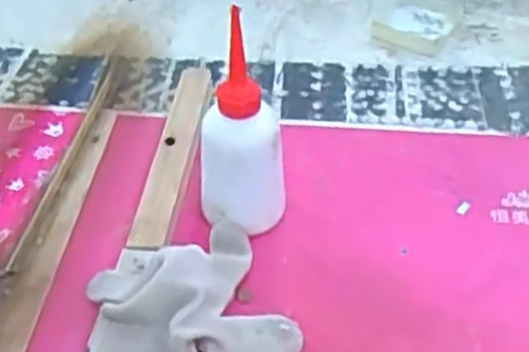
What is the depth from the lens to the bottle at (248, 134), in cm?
53.2
